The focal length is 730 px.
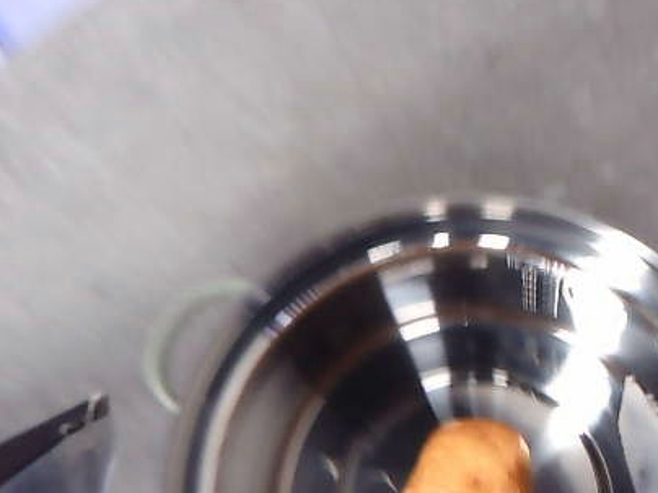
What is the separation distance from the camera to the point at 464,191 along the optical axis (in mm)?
498

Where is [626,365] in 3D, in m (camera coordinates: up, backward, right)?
(-0.054, -0.323, 0.134)

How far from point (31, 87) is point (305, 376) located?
430 mm

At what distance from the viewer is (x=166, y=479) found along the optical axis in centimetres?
31.3

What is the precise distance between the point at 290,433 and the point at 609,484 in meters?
0.159

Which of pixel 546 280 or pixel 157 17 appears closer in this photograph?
pixel 546 280

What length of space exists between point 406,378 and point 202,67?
349 mm

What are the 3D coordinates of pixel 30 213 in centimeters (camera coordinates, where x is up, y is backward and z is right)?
(2.5, -58.3, -22.9)

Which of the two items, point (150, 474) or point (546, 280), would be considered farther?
point (150, 474)

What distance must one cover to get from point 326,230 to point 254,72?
6.67 inches

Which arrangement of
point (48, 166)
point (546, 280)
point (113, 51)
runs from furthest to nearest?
1. point (113, 51)
2. point (48, 166)
3. point (546, 280)

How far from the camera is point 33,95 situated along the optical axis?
0.652 metres

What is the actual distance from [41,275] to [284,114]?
21.5 centimetres

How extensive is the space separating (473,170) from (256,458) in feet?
0.845

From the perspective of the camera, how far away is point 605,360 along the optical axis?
335 millimetres

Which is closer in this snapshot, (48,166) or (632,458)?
(632,458)

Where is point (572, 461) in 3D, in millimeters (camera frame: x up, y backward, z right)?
(-109, -364, 124)

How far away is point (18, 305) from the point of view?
54.2 cm

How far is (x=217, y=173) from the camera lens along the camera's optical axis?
0.560 m

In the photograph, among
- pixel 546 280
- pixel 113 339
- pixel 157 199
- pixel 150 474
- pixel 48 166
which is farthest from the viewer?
pixel 48 166

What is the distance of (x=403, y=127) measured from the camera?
0.539m

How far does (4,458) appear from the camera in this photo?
10.3 centimetres

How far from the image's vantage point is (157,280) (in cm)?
52.3
